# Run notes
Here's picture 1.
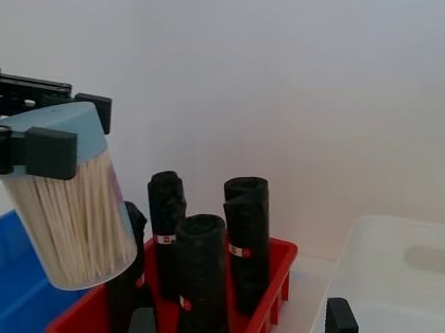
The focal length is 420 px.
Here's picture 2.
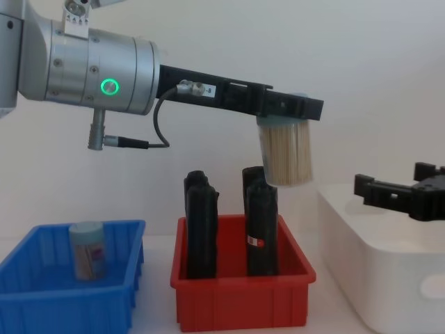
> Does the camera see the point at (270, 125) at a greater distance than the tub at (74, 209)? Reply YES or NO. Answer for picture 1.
YES
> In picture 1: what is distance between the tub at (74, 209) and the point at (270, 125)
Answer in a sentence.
My estimate is 406 millimeters.
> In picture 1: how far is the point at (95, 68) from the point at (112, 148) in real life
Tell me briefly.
Around 128 millimeters, point to point.
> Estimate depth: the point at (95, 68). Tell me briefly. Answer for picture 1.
Approximately 645 millimeters.
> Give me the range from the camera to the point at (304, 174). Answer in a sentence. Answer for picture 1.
The depth is 564 millimeters.
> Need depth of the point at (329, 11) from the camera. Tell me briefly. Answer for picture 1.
Close to 485 millimeters.
